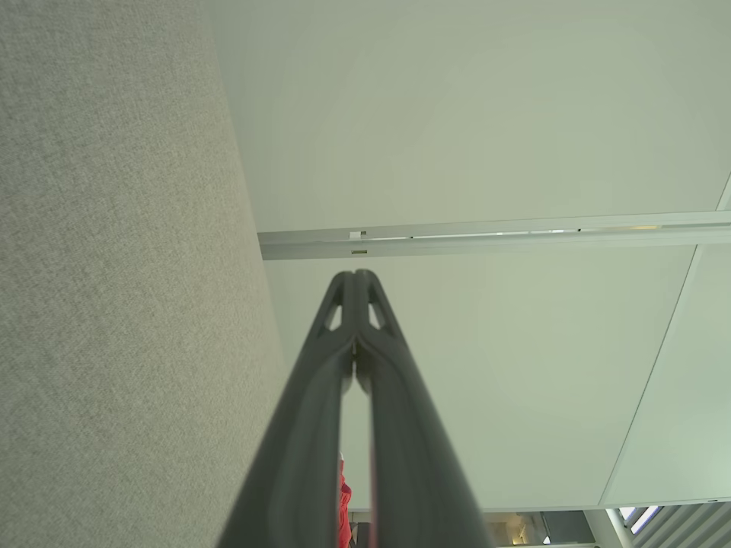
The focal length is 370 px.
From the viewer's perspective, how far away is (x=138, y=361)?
210mm

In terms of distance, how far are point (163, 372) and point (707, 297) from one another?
101.4 cm

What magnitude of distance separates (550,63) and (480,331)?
0.535 meters

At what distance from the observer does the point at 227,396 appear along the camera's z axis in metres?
0.328

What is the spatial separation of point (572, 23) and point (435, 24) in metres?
0.219

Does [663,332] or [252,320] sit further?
[663,332]

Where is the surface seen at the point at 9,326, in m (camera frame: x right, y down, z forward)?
(-0.143, 0.022, 0.135)

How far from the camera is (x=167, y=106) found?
0.799 feet

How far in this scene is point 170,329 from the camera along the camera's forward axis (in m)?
0.242

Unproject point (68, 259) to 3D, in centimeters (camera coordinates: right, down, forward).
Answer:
(-13.9, -0.7, 16.1)

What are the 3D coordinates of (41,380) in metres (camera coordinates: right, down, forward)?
(-0.142, 0.047, 0.150)

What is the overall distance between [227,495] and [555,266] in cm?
71.2

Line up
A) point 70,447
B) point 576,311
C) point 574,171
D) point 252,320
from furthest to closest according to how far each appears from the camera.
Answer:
point 576,311
point 574,171
point 252,320
point 70,447

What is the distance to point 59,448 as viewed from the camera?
0.158m

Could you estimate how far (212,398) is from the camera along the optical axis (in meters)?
0.298

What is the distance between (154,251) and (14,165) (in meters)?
0.095

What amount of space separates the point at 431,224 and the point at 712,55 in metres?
0.515

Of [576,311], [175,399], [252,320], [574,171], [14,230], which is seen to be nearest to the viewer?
[14,230]

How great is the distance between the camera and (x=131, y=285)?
20.3 centimetres

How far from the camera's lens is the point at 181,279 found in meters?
0.256

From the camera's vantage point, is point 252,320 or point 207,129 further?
point 252,320

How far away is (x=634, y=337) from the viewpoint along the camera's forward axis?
84.8cm

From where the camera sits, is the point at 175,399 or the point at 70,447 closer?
the point at 70,447
